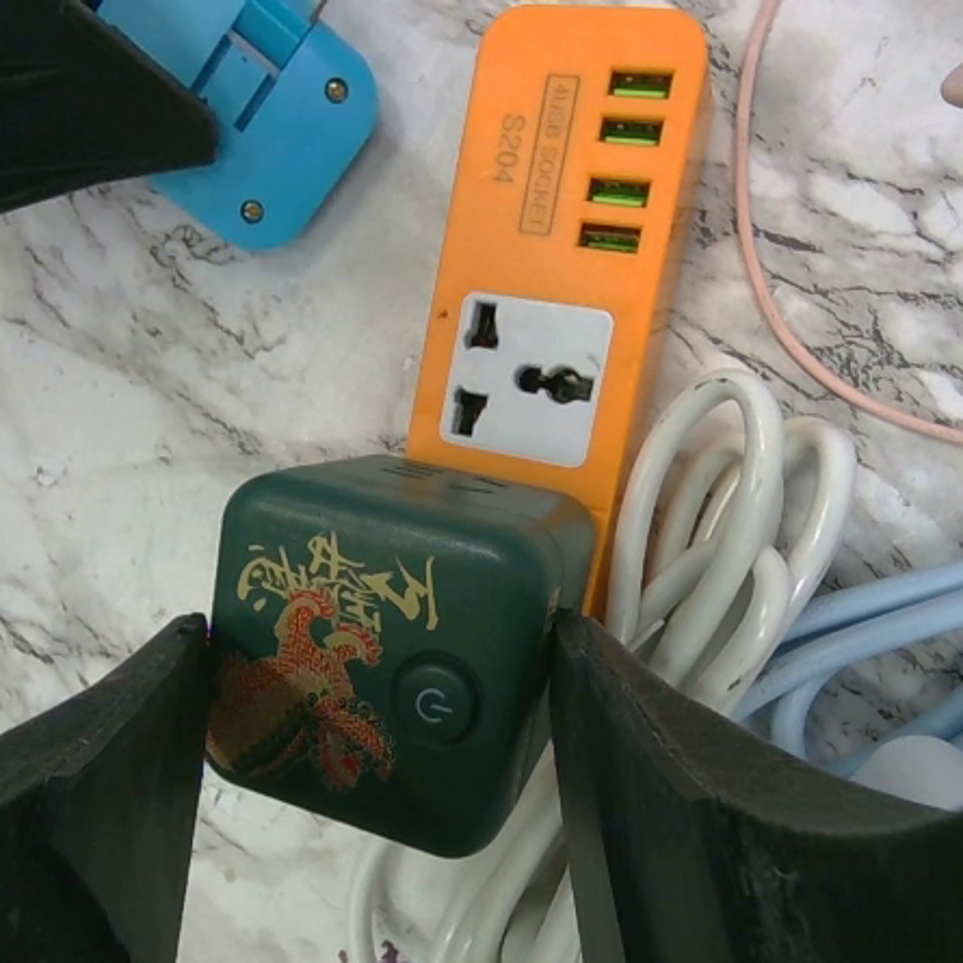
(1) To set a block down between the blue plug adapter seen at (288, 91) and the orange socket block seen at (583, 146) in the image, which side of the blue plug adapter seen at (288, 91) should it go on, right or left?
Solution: right
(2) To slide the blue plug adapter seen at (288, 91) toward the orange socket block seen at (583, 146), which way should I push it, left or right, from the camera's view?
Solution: right
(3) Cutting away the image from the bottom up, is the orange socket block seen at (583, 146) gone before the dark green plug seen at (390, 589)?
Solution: no
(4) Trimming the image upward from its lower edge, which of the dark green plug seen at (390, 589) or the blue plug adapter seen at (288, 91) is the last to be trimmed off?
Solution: the blue plug adapter
